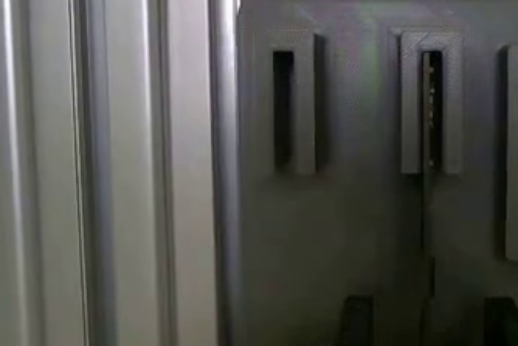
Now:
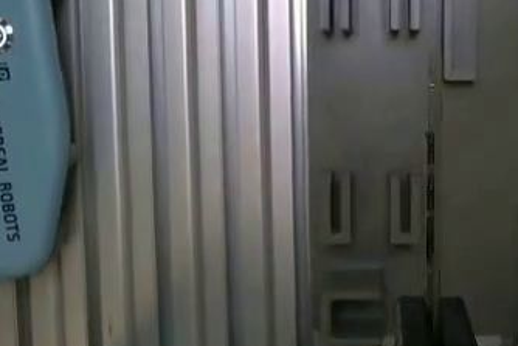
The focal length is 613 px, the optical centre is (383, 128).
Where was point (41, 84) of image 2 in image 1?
out of view
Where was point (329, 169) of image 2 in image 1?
out of view
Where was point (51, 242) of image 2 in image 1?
out of view
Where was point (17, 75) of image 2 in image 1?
out of view
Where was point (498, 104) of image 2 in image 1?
out of view
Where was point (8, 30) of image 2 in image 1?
out of view
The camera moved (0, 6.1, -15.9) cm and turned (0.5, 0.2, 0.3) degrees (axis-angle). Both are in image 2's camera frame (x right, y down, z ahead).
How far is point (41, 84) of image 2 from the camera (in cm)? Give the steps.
Same point in image 1: out of view, so can't triangulate
Depth by eye ≈ 30.0 cm
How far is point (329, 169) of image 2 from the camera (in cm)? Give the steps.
Same point in image 1: out of view, so can't triangulate
Depth by eye ≈ 33.3 cm
